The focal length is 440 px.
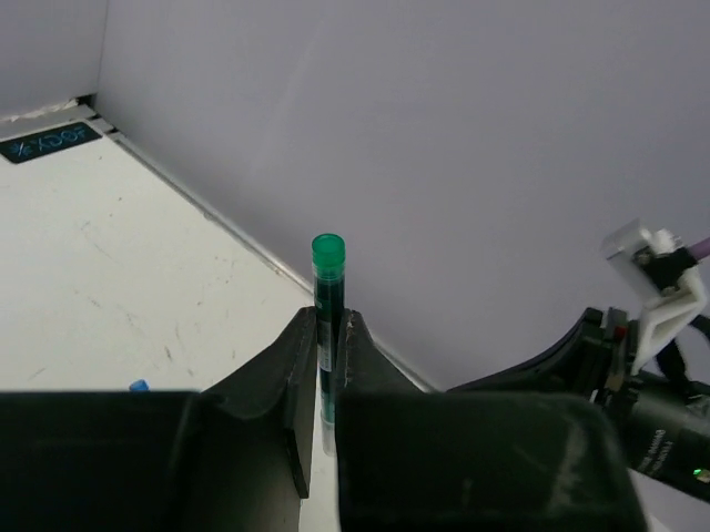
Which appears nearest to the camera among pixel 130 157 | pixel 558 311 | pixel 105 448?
pixel 105 448

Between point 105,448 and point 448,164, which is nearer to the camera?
point 105,448

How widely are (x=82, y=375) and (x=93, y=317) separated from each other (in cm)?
5.5

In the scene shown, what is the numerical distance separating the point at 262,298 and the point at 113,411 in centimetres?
45.7

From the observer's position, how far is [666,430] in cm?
22.2

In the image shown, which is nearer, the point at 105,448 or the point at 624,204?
the point at 105,448

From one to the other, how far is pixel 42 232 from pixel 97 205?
2.48 inches

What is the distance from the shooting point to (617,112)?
36.2 cm

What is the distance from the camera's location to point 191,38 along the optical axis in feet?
1.58

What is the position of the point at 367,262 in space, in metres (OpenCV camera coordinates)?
(0.026, -0.010, 0.531)

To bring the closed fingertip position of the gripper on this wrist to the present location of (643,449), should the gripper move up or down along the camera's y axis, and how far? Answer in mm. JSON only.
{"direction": "down", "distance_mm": 78}

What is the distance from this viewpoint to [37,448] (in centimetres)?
3.2

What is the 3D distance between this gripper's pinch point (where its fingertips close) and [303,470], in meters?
0.07

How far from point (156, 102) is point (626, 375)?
1.851 ft

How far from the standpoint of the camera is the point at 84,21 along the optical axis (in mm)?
492

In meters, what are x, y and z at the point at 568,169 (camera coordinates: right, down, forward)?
(0.205, -0.093, 0.398)

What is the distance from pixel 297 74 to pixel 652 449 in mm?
431

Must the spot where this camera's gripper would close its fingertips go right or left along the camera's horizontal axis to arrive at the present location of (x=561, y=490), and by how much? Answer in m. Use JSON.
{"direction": "right", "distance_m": 0.020}

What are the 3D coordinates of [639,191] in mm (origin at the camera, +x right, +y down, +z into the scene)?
(262, -71, 385)

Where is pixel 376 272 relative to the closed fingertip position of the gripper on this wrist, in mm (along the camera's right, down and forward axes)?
(42, -14, 385)

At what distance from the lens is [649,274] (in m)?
0.22

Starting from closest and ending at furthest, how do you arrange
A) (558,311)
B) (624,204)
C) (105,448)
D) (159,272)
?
(105,448), (624,204), (159,272), (558,311)

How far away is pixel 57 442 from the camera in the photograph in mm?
32

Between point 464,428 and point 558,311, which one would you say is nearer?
point 464,428

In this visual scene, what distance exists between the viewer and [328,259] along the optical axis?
0.12 m

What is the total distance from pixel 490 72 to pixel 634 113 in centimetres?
12.3

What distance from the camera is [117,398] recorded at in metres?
0.03
